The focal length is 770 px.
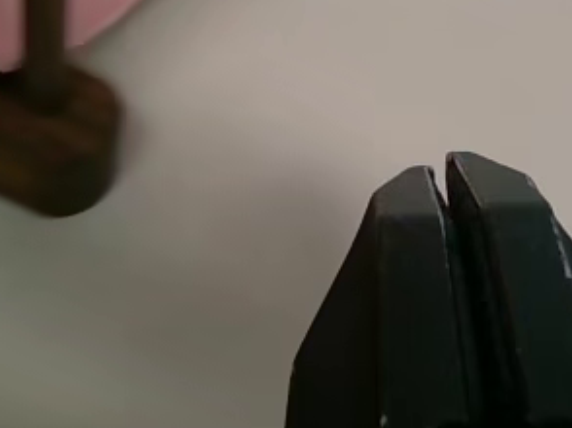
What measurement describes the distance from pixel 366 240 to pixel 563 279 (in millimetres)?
20

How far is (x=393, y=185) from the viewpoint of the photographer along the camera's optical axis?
86mm

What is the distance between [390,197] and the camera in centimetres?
8.2

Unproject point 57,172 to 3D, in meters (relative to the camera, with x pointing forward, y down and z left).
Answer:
(0.146, -0.008, 0.042)

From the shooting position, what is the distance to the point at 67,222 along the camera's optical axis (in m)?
0.15

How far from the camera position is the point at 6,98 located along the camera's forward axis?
0.15 meters

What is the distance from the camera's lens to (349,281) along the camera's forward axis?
0.07 m

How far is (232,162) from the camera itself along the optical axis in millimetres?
164

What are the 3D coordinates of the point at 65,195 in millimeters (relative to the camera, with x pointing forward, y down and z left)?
(150, -4, 41)

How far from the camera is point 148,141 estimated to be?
16.4 centimetres

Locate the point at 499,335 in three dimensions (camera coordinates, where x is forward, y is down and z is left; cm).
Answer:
(6.3, 1.0, -1.8)

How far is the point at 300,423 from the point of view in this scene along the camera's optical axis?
0.06 meters

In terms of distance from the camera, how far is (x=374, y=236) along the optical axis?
75 millimetres
